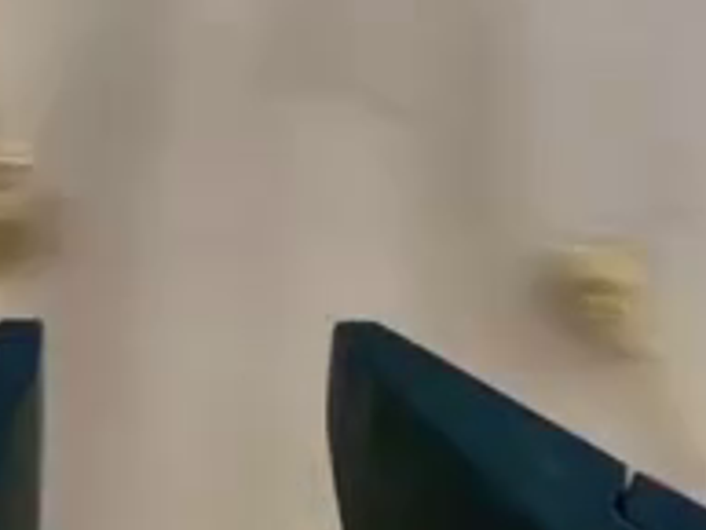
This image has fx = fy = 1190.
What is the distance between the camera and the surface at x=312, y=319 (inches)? 18.4 in.
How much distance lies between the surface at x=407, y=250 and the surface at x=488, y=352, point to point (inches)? 1.9 in.
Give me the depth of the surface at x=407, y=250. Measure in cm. 48.6 cm.
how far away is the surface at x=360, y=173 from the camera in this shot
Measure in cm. 49.4 cm.
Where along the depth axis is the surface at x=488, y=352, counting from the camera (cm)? 47.6 cm.
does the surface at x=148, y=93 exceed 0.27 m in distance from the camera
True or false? True.
